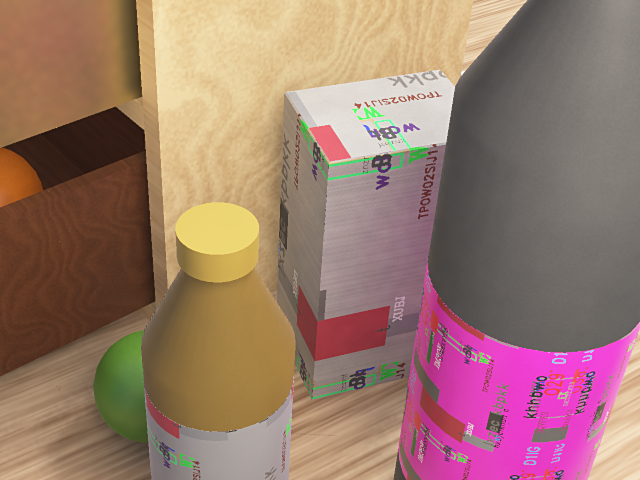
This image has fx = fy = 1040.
- The box seen at 359,223 or the bottle seen at 218,358, farther from camera? Format: JSON
- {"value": "box"}
- how far between the box seen at 359,223 and the bottle seen at 218,358
Use mm. Format: JSON
- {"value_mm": 133}
- Is it the point at 559,105 or the point at 162,283 that's closer to the camera? Format: JSON
- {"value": "point at 559,105"}
- Depth to the point at 171,272, please. Use mm. Format: JSON
- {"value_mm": 559}
- Depth estimate for the point at 100,25, please. Use mm. Format: JSON
- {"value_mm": 472}
- Camera-to-point at 422,314 range? Use mm. Format: JSON
- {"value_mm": 426}
- Relative to the camera, is the point at 141,158 farther off than the point at 166,307? Format: JSON
- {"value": true}
- Could you tell me how far apart the point at 422,314 and the point at 559,105 really are? Use mm. Format: JSON
- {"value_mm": 124}
